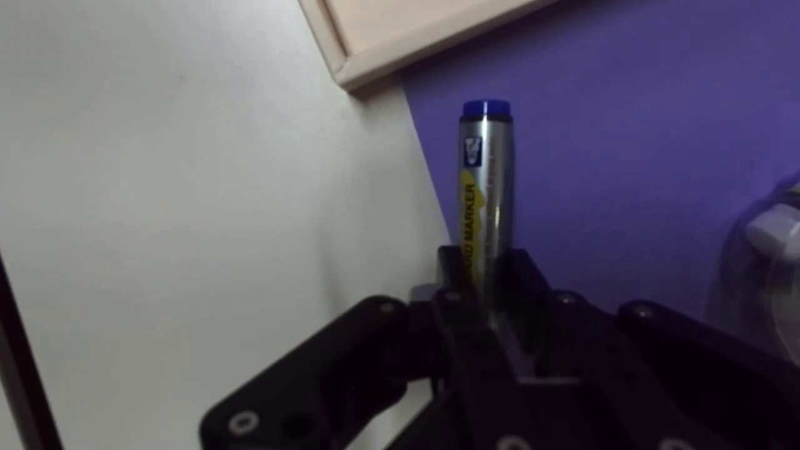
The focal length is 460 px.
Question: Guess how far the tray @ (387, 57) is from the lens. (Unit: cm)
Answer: 15.9

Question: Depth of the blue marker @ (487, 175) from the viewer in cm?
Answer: 16.4

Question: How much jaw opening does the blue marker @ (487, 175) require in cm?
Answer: 2.0

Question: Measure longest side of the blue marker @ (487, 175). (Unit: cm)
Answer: 7.6

